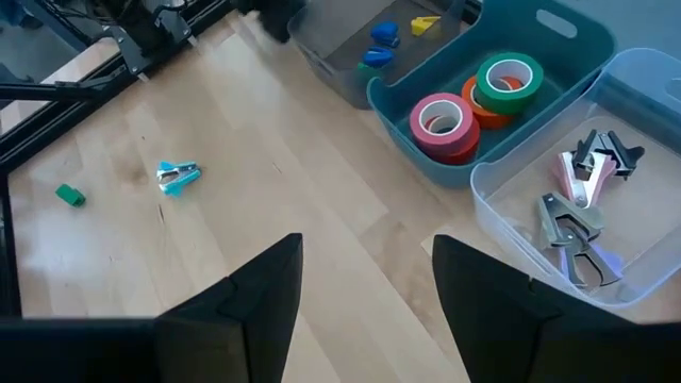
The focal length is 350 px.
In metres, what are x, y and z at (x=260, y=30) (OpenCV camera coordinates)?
(-0.129, -0.263, 0.566)

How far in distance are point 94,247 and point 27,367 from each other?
21.27 inches

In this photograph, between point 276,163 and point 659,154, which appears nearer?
point 659,154

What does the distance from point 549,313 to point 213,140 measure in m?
0.49

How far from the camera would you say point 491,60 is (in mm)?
362

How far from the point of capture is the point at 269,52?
538mm

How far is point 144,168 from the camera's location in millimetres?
509

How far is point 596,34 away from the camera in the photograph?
1.029 ft

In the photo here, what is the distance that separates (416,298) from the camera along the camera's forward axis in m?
0.33

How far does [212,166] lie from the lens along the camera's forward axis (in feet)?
1.55

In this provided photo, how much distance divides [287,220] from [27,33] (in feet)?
9.90

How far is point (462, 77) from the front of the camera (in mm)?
415

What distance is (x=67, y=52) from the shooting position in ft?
6.80

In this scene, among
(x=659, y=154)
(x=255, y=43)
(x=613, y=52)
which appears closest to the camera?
(x=613, y=52)

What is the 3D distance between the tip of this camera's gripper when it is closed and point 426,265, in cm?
25.2

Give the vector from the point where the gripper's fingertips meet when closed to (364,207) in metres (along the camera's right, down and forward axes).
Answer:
(0.018, 0.001, 0.277)

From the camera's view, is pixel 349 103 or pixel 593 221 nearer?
pixel 593 221

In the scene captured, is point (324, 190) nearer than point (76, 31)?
Yes

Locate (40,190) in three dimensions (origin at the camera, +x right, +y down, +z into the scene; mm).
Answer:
(-483, 1, 556)

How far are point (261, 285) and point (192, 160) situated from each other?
0.47 meters

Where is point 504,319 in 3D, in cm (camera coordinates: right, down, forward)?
(3.3, 2.6, 6.9)

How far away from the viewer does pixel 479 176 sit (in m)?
0.30

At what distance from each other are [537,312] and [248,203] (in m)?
0.40

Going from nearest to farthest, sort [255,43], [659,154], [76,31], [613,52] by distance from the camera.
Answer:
[613,52] < [659,154] < [255,43] < [76,31]

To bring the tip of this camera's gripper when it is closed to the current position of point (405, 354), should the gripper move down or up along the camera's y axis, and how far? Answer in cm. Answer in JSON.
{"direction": "down", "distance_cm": 13.2}

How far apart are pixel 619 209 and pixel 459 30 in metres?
0.28

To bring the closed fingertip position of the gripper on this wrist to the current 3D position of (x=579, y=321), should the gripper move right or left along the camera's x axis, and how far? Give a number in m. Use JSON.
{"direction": "right", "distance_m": 0.030}
